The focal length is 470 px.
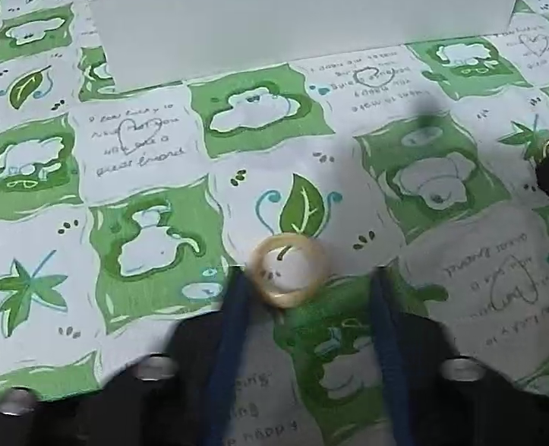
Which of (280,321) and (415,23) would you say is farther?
(415,23)

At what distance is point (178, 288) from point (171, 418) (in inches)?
2.38

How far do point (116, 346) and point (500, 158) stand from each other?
0.141 metres

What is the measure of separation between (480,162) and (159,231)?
111mm

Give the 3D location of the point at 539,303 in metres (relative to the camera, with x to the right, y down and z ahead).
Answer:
(0.078, 0.026, 0.123)

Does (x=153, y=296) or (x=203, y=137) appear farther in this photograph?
(x=203, y=137)

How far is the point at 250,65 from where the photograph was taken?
182mm

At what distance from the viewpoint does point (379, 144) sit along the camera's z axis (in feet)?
0.518

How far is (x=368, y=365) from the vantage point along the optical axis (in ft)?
0.387

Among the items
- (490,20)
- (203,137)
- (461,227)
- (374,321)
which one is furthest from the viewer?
(490,20)

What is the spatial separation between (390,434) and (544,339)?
53 mm

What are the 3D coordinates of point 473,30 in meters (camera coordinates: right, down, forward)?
(0.091, -0.087, 0.187)

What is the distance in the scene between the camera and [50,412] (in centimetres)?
7.6

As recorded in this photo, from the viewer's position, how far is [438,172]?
0.151 m

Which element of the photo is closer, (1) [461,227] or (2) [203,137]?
(1) [461,227]

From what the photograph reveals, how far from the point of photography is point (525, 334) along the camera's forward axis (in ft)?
0.387

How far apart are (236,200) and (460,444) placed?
0.101 meters

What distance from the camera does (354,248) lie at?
13.7 cm

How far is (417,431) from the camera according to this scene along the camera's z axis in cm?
7.1

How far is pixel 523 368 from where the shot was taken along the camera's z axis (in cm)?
11.3

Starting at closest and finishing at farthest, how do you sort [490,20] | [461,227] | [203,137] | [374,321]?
[374,321]
[461,227]
[203,137]
[490,20]

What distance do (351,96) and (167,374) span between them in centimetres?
12.6

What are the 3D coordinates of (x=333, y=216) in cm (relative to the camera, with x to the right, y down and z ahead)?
(1.8, -0.2, 14.4)
